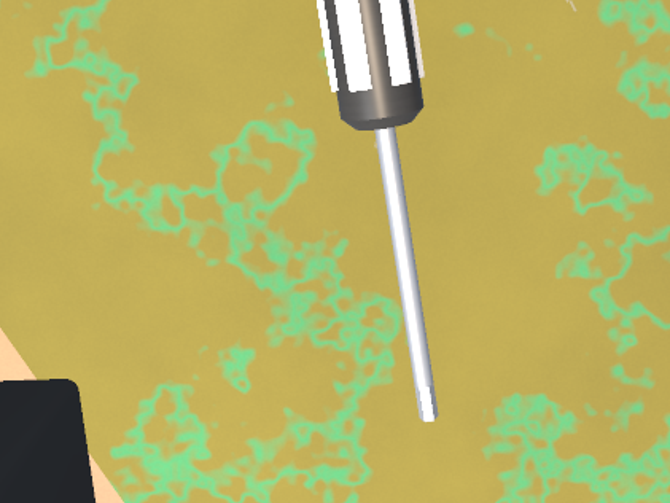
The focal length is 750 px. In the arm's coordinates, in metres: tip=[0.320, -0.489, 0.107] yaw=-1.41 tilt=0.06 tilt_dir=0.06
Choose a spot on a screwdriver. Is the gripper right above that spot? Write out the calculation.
Screwdriver: at (371, 42)
Where the gripper would land: (412, 212)
Error right in the picture ≈ -0.008 m
Error up in the picture ≈ 0.046 m
Picture right, in the arm's axes = (cos(yaw), sin(yaw)) = (cos(-1.41), sin(-1.41)) = (0.160, -0.987)
Picture up, in the arm's axes = (-sin(yaw), cos(yaw)) = (0.987, 0.160)
Move = error right × picture right + error up × picture up = -0.008 × (0.160, -0.987) + 0.046 × (0.987, 0.160) = (0.044, 0.015) m
Goal = tip + move = (0.320, -0.489) + (0.044, 0.015) = (0.364, -0.474) m
Length of the move = √(0.044² + 0.015²) = 0.046 m
Lined up (within 0.02 m)? 0.046 ≥ 0.02, so no
